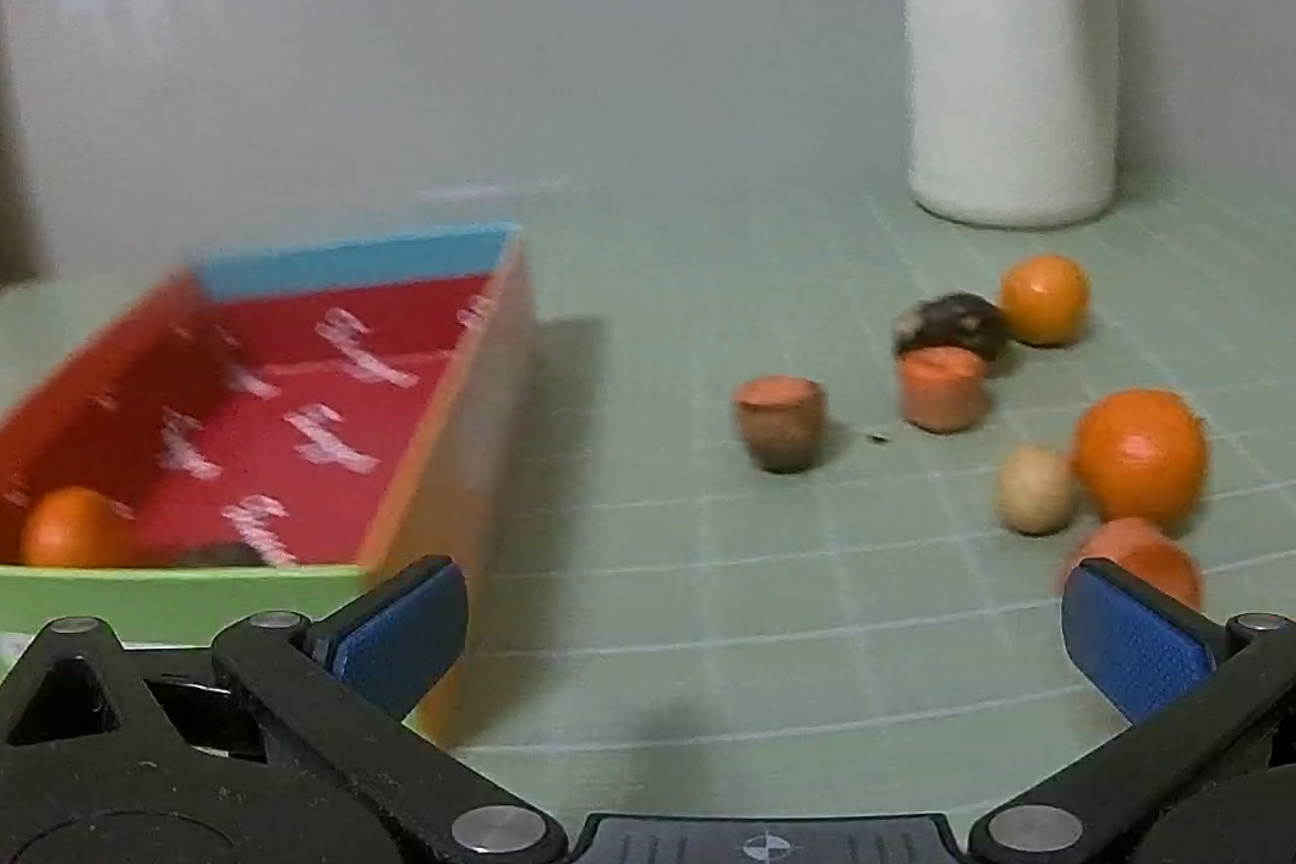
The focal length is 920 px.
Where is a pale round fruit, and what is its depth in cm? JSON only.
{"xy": [1035, 488], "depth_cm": 24.4}
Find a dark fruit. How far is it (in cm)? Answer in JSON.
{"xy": [950, 323], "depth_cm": 32.4}
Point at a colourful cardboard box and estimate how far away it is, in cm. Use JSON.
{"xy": [452, 406], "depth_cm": 22.9}
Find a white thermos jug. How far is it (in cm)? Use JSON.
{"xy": [1015, 15], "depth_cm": 44.8}
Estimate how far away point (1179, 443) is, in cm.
22.9
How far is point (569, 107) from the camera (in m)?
0.583
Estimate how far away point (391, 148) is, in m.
0.586
